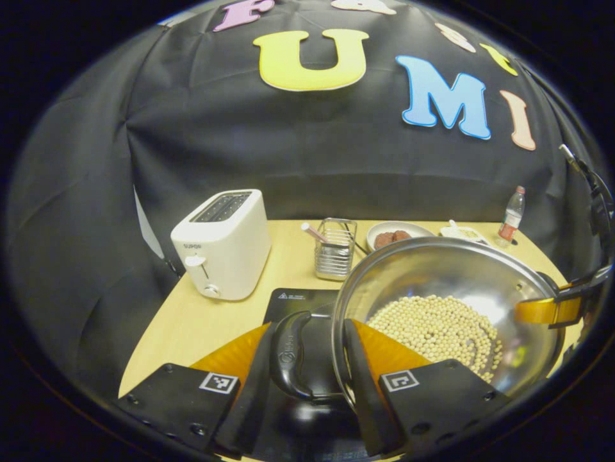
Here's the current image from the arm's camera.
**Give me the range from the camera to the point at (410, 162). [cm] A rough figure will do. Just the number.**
57

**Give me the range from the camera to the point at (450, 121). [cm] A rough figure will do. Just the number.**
47

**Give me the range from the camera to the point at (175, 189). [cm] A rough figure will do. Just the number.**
65

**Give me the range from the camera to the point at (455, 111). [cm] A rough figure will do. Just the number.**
44

